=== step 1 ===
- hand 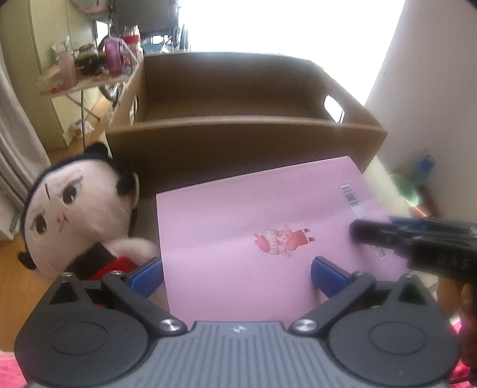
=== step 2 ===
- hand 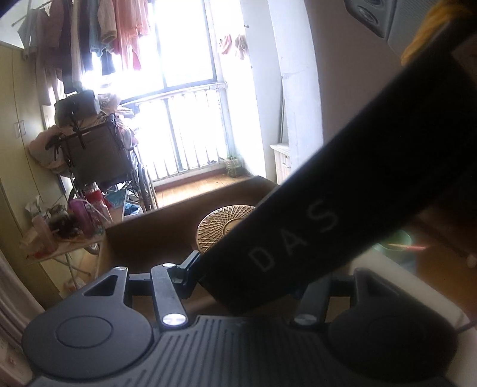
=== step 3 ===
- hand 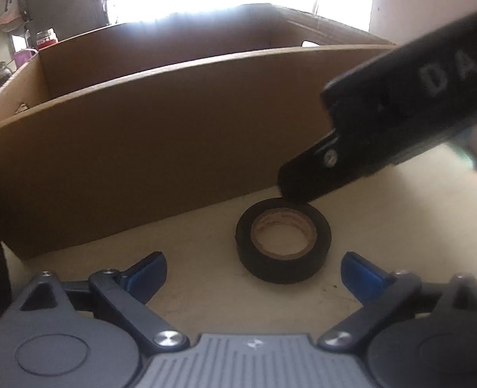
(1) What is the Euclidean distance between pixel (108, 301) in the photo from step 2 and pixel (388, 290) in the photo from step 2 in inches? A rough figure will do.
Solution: Approximately 4 inches.
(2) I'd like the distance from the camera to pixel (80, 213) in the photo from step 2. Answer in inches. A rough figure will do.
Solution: Approximately 28 inches.
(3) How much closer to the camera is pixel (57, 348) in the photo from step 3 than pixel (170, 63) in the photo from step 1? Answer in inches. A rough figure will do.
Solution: 14 inches.
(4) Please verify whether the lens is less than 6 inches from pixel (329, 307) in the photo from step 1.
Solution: Yep.
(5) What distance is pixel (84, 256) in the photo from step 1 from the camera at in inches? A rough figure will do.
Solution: Approximately 6 inches.
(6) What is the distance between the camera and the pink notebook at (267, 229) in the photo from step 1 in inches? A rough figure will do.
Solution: Approximately 6 inches.
